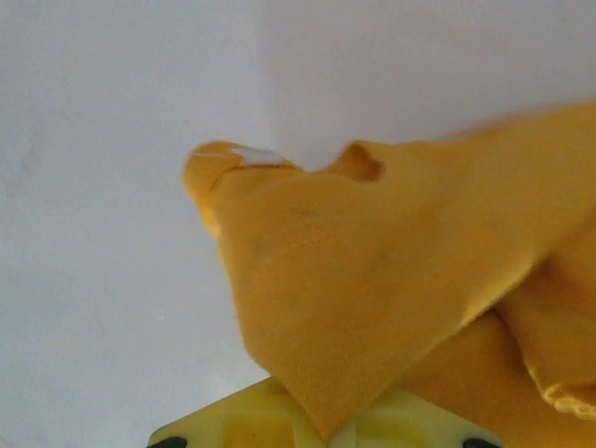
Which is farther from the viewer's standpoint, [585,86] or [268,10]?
[268,10]

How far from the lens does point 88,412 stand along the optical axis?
310mm

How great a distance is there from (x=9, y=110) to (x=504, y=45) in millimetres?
358

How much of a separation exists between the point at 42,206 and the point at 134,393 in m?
0.154

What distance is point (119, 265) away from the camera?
1.028 feet

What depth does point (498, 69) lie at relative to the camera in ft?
0.820

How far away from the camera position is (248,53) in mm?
299

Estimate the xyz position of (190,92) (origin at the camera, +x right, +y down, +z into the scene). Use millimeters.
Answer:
(-73, -90, 309)

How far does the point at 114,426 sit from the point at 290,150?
0.716ft

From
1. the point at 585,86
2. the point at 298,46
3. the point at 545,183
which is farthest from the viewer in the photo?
the point at 298,46

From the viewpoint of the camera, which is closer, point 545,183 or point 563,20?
point 545,183

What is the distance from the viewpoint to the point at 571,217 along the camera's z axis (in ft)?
0.613

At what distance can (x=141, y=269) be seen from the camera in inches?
12.12

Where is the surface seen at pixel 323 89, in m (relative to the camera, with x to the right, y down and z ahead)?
(0.016, -0.084, 0.281)

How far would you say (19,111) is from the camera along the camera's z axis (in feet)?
1.161

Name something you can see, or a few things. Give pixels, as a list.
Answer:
- mustard-yellow t-shirt (412, 286)

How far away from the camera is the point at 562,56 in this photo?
24.1cm

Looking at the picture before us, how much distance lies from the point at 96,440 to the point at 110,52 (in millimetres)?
273
